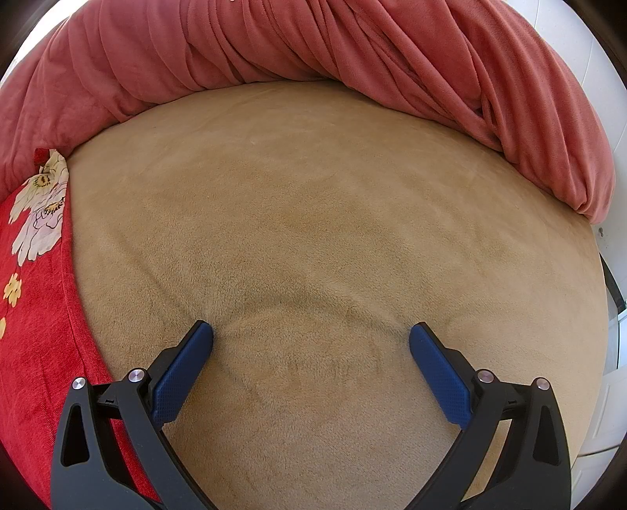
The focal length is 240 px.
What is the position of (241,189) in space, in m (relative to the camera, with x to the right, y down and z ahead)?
(-0.041, -0.040, 0.133)

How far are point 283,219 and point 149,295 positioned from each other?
0.251 ft

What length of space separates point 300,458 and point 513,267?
0.153 metres

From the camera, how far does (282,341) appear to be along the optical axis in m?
0.087

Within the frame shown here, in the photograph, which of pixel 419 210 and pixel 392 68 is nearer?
pixel 419 210

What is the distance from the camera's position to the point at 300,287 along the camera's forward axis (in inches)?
3.94

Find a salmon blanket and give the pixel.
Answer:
(274,47)

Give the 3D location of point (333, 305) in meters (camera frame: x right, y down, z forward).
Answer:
(0.009, 0.019, 0.096)

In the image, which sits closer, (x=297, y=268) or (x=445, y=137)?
(x=297, y=268)

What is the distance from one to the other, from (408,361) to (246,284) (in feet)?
0.245

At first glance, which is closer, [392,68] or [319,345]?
[319,345]

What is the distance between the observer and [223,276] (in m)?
0.101

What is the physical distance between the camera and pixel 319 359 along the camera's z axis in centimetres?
8.4

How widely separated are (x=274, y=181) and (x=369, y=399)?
12.3cm

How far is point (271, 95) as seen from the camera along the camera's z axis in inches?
9.00

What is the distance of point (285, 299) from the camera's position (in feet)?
0.317

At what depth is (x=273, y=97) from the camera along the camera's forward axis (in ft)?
0.738

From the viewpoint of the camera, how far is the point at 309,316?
93 millimetres
